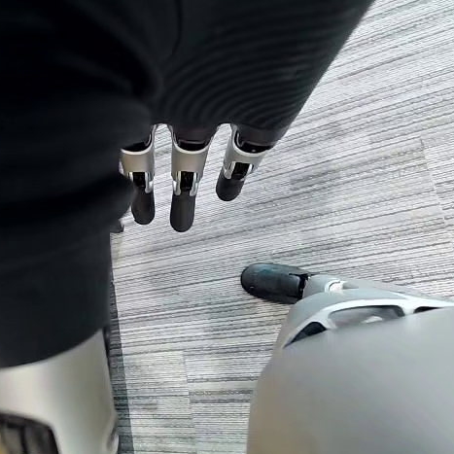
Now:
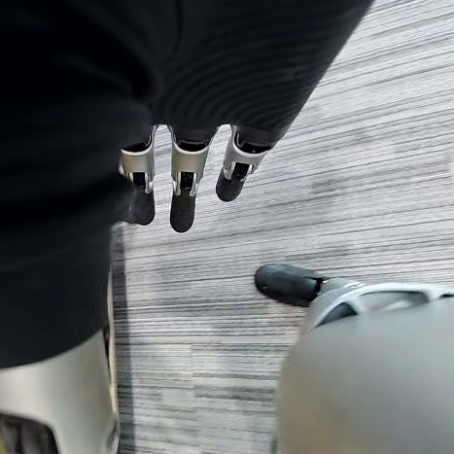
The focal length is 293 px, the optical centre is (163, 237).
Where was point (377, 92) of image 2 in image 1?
[347, 85]
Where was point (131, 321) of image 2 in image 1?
[123, 331]
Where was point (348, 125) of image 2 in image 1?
[323, 120]
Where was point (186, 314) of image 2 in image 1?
[176, 320]
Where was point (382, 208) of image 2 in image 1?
[361, 200]
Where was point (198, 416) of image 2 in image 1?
[195, 423]
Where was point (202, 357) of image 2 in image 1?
[196, 362]
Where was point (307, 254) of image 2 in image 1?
[292, 250]
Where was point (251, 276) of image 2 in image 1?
[238, 277]
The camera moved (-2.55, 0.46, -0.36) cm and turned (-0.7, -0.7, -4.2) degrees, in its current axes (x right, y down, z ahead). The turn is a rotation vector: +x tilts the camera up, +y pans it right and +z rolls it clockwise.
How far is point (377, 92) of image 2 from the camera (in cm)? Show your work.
In image 1: (347, 85)
Lens distortion: small
With the camera's turn undone = (347, 85) rotated by (0.7, 0.7, 4.2) degrees = (364, 93)
Parallax in x = 364 - 377 = -13 px
Pixels from centre = 364 - 163 = 201 px
Depth = (focal length · move right - pixels from centre · move ahead) / parallax = (293 · (-2.55) - 201 · (-0.36)) / (-13) = (-747.15 - (-72.36)) / (-13) = -674.79 / (-13) = 51.9 cm
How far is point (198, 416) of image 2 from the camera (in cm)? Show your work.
In image 1: (195, 423)
Lens distortion: small
With the camera's turn undone = (195, 423) rotated by (0.7, 0.7, 4.2) degrees = (185, 420)
Parallax in x = 185 - 198 = -13 px
Pixels from centre = 185 - 163 = 22 px
Depth = (focal length · move right - pixels from centre · move ahead) / parallax = (293 · (-2.55) - 22 · (-0.36)) / (-13) = (-747.15 - (-7.92)) / (-13) = -739.23 / (-13) = 56.9 cm
